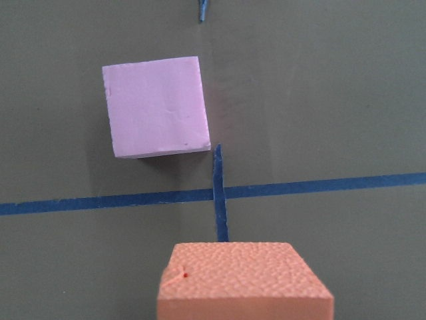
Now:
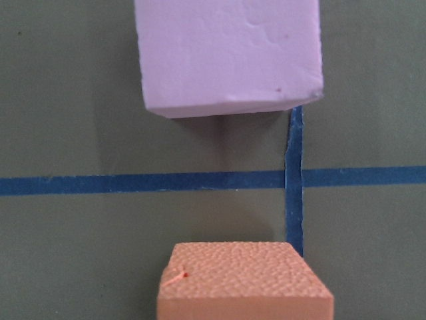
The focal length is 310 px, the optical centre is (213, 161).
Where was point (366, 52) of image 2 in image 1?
[259, 111]
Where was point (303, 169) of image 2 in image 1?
[224, 187]
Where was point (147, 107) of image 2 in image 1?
[116, 156]
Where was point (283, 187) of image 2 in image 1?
[212, 199]
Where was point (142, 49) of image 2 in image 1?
[112, 126]
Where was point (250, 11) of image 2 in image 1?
[168, 104]
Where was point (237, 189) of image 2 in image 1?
[182, 202]
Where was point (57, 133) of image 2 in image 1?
[63, 171]
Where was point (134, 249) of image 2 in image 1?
[115, 245]
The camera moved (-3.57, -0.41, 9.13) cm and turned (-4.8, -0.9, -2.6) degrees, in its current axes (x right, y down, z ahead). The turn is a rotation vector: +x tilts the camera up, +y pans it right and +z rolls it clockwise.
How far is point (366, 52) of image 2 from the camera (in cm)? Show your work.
Same point in image 1: (259, 111)
Lens distortion: small
Corrected for the turn = (259, 111) rotated by (4.8, 0.9, 2.6) degrees = (268, 86)
Disparity in x = 268 - 366 = -98 px
Pixels from centre = 268 - 213 = 55 px
Depth = (focal length * move right - pixels from centre * move ahead) / disparity = (310 * (-3.57) - 55 * 9.13) / (-98) = (-1106.7 - 502.15) / (-98) = -1608.85 / (-98) = 16.4 cm
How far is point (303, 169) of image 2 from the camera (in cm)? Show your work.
Same point in image 1: (224, 187)
Lens distortion: small
Corrected for the turn = (224, 187) rotated by (4.8, 0.9, 2.6) degrees = (228, 162)
Disparity in x = 228 - 303 = -75 px
Pixels from centre = 228 - 213 = 15 px
Depth = (focal length * move right - pixels from centre * move ahead) / disparity = (310 * (-3.57) - 15 * 9.13) / (-75) = (-1106.7 - 136.95) / (-75) = -1243.65 / (-75) = 16.6 cm
